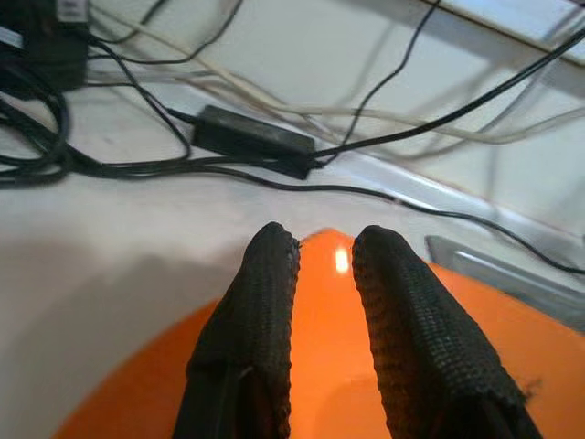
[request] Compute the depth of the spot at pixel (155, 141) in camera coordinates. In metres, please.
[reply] Maybe 0.360 m.
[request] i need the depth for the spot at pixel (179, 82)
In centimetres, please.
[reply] That's 42.3 cm.
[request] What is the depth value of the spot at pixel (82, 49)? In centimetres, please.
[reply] The camera is 37.6 cm from the spot at pixel (82, 49).
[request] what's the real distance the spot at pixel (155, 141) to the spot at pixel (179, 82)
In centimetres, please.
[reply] Looks like 10.3 cm.
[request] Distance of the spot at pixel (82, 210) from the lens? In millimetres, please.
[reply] Estimated at 254 mm.
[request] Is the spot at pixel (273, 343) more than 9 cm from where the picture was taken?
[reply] No
